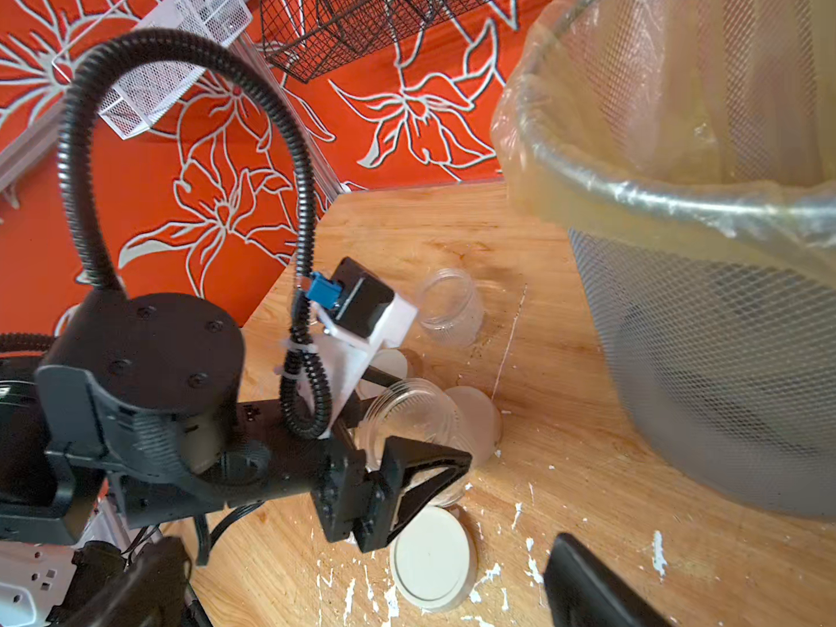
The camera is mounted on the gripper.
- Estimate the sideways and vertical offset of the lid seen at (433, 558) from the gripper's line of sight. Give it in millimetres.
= 60 right and 244 down
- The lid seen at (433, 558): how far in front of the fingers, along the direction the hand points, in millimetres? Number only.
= 173
